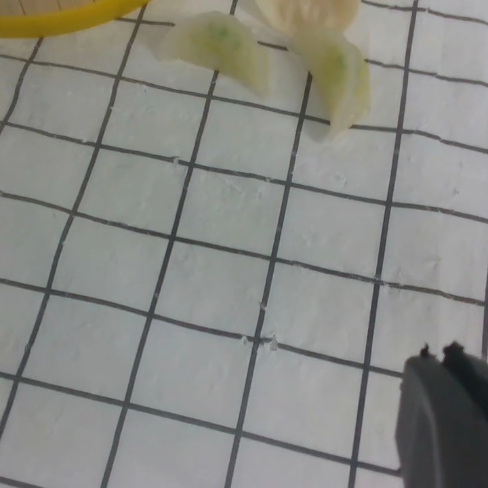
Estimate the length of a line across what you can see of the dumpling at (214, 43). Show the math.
True size ≈ 5.5 cm
Edge pixels: (172, 28), (268, 64)
Size in pixels = √((268 - 172)² + (64 - 28)²) = 103 px
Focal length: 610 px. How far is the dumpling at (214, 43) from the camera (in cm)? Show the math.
Depth = focal length · true size / size in pixels = 610 · 5.5 / 103 = 32.6 cm
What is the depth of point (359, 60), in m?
0.30
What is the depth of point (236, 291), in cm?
27.4
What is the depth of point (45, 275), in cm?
27.9
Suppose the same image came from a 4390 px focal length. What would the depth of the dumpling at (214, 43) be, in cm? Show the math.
Depth = focal length · true size / size in pixels = 4390 · 5.5 / 103 = 234.4 cm
